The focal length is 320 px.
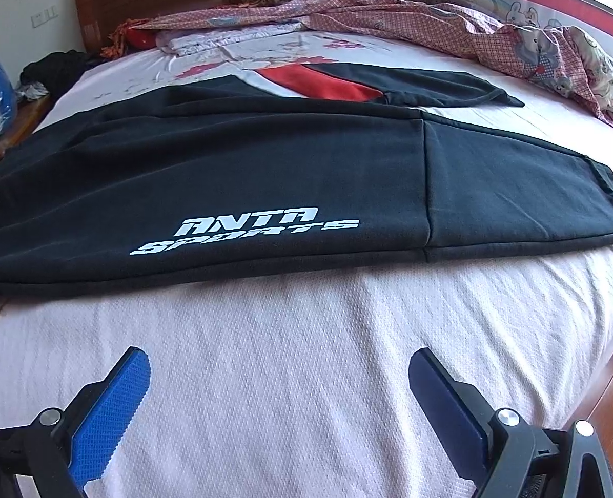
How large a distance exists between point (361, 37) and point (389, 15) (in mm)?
163

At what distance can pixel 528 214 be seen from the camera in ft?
0.73

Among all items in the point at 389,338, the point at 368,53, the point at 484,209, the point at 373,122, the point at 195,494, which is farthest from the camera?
the point at 368,53

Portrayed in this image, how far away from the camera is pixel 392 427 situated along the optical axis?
0.13m

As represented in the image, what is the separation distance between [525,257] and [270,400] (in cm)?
21.1

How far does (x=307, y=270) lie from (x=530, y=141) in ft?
1.21

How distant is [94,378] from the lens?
0.14 m

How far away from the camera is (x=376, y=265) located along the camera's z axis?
20.1 cm

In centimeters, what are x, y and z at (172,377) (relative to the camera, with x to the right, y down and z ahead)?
(-7.2, 6.9, 14.9)

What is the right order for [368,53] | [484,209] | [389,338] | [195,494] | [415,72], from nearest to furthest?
[195,494], [389,338], [484,209], [415,72], [368,53]

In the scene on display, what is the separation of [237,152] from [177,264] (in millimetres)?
146

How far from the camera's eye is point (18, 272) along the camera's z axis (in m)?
0.18

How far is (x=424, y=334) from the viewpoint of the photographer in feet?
0.55

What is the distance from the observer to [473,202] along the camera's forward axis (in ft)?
0.75

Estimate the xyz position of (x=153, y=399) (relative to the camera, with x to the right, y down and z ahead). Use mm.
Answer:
(-80, 80, 140)

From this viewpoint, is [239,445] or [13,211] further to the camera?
[13,211]

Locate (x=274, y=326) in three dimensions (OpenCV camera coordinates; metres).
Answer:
(-0.018, 0.043, 0.173)

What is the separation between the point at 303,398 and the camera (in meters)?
0.14

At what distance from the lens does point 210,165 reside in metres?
0.28

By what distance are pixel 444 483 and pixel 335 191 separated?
213 millimetres

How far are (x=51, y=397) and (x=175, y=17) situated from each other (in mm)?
1456

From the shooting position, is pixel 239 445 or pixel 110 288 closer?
pixel 239 445

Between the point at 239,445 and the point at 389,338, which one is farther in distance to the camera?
the point at 389,338
